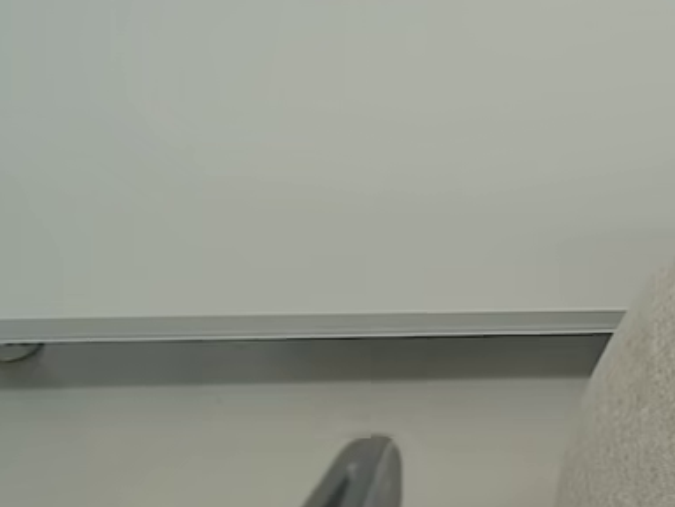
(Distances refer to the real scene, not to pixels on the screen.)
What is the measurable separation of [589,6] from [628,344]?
273mm

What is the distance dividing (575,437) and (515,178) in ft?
0.897

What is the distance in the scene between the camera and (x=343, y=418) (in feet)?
2.054

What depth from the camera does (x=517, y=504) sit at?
0.540 metres

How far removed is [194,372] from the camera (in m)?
0.688

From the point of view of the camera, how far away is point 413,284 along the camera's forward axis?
579 mm

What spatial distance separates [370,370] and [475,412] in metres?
0.093

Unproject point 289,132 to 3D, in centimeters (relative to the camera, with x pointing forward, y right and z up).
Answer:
(52.8, -2.5, 6.7)

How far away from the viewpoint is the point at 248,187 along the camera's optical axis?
0.551 metres

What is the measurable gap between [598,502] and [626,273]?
355mm

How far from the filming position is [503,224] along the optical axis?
1.794 feet

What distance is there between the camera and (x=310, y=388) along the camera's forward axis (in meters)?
0.658

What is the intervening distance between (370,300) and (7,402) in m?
0.287

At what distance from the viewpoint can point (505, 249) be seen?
21.87 inches

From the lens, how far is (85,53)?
1.697 feet

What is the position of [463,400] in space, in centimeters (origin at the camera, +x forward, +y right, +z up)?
(62.6, 9.1, -10.7)

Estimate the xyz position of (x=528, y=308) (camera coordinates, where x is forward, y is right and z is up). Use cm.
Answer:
(58.1, 12.9, -3.7)

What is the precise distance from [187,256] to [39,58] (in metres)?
0.136
